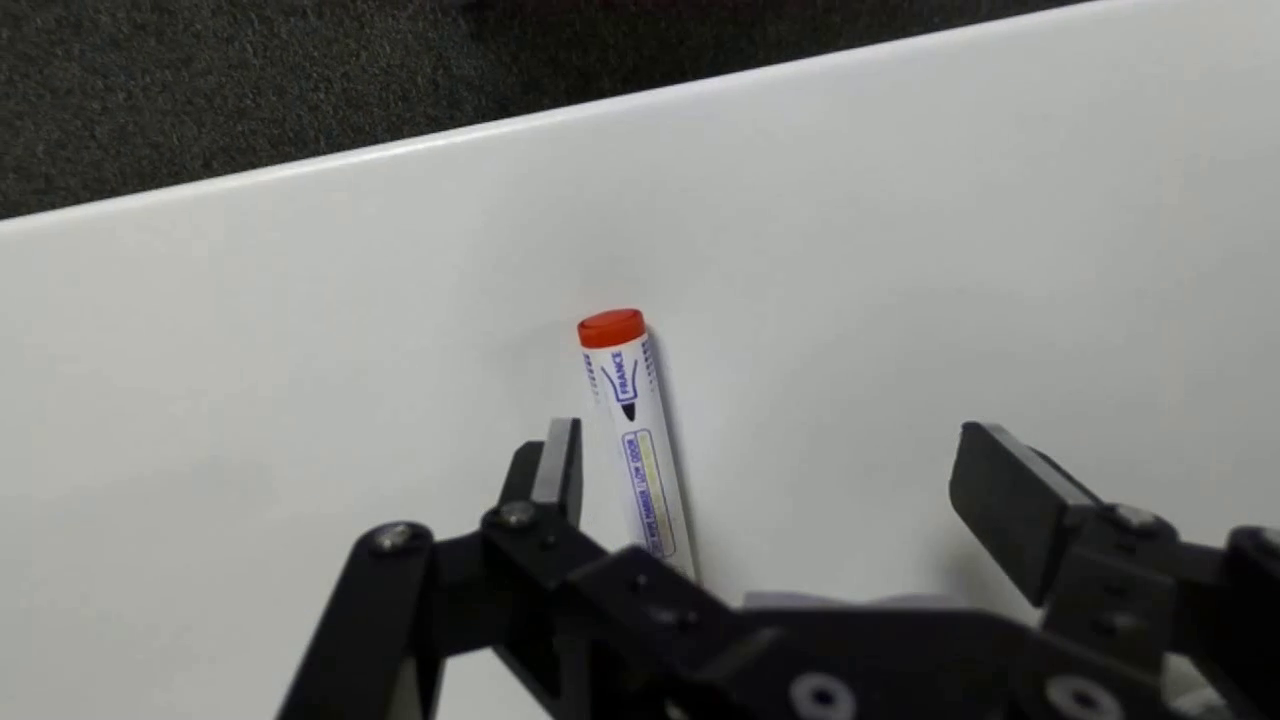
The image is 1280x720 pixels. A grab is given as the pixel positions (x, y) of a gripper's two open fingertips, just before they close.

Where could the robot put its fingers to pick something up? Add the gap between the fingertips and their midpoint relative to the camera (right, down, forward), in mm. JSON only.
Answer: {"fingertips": [[572, 458], [702, 427]], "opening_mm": 41, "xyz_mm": [-1, 25, 225]}

